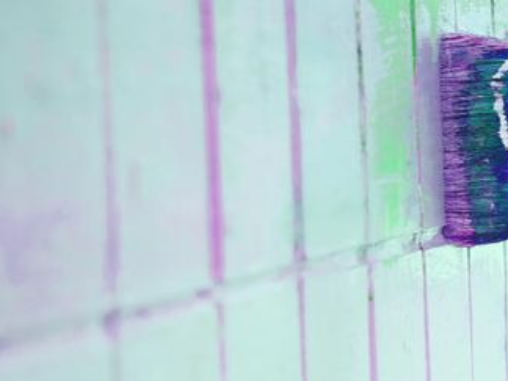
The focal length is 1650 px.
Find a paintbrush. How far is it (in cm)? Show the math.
Position in the image: (500, 137)
Endpoints: (500, 39), (500, 240)
Size in pixels = 240 - 39 = 201 px
True size ≈ 15.0 cm
Depth = focal length * true size / size in pixels = 1650 * 15.0 / 201 = 123.1 cm
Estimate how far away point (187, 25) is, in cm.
101.6
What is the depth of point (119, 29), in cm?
97.3
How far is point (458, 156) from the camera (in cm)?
123.7
